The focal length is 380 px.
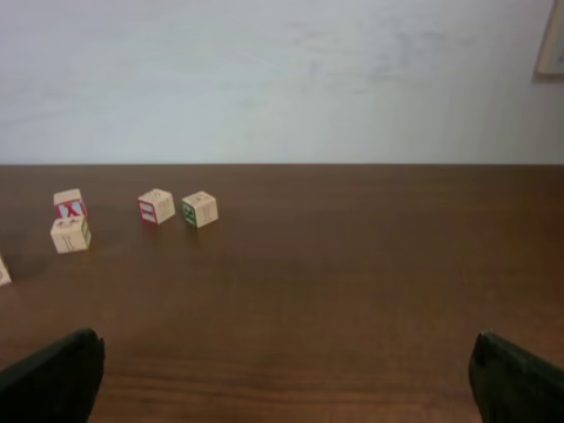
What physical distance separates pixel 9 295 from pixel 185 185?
267 millimetres

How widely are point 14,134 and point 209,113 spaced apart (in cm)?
33.6

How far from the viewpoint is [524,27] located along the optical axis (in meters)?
0.52

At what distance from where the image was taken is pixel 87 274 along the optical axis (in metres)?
0.39

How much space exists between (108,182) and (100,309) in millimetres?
292

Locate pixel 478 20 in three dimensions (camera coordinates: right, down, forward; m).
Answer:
(0.272, -0.264, 0.519)

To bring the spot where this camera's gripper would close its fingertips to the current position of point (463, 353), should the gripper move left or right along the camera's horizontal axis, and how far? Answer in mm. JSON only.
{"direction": "right", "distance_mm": 142}

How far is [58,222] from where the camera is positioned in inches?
16.67

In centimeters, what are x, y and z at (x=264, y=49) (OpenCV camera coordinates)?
(-2.5, -23.5, 55.2)

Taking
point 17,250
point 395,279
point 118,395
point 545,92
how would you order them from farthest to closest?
1. point 545,92
2. point 17,250
3. point 395,279
4. point 118,395

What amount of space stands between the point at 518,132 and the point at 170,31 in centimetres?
55.3

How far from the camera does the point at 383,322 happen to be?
1.071 ft

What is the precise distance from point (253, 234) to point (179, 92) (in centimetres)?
28.1

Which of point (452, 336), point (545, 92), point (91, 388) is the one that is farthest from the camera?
point (545, 92)

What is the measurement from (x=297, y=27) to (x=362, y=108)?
153 mm

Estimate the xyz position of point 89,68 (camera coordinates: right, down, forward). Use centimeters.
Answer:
(-29.1, -21.7, 57.6)

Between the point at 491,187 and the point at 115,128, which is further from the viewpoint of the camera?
the point at 115,128

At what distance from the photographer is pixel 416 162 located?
24.83 inches

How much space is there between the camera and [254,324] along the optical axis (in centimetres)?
32.6

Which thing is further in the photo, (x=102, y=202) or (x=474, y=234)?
(x=102, y=202)

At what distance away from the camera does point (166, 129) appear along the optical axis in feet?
2.04

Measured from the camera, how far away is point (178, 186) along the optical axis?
0.57 meters

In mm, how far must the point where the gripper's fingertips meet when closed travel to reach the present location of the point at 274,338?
229

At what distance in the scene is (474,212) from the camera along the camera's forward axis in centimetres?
48.8

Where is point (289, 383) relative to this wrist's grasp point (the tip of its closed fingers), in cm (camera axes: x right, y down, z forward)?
(0.5, 9.1, 18.2)

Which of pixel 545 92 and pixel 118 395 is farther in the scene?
pixel 545 92

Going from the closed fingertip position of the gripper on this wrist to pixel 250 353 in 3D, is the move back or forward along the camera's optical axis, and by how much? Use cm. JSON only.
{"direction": "forward", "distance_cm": 20.5}
